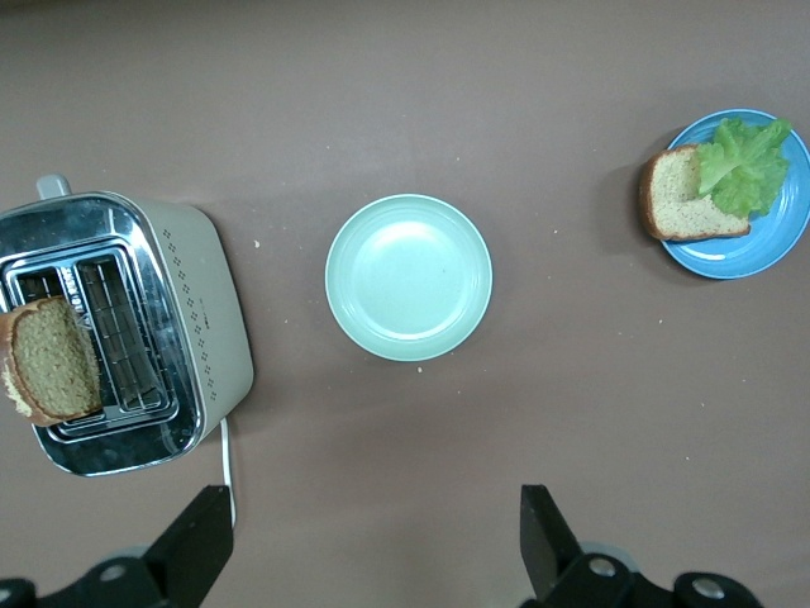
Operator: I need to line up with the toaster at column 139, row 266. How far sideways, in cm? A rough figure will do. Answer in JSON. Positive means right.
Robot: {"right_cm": -22}
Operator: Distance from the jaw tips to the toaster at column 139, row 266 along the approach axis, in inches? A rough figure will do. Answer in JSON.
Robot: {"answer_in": 10}
